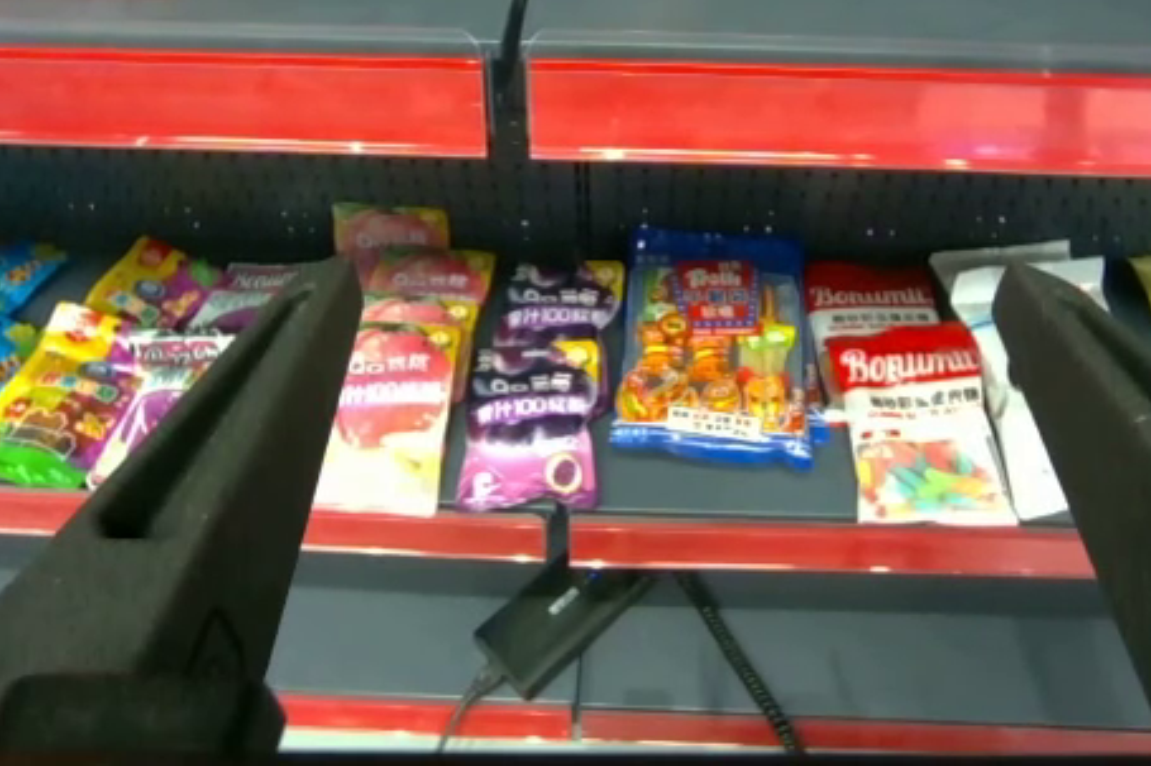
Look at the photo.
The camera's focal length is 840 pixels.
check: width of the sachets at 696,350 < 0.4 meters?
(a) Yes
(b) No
a
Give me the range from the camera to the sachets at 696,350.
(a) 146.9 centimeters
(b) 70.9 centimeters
b
